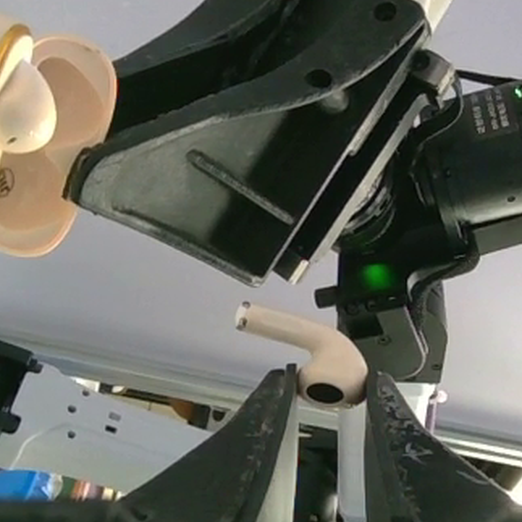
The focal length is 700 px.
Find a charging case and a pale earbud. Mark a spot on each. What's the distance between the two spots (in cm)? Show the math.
Charging case: pixel (31, 217), depth ~ 16.3 cm
Pale earbud: pixel (21, 125), depth ~ 13.3 cm
Offset across the image ~ 1.8 cm
Depth offset = 16.3 - 13.3 = 3.0 cm
Distance = sqrt(offset across the image**2 + depth offset**2) = sqrt(1.8**2 + 3.0**2) = 3.5 cm
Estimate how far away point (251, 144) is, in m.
0.204
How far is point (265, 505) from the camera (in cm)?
7.9
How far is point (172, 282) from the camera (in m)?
0.813
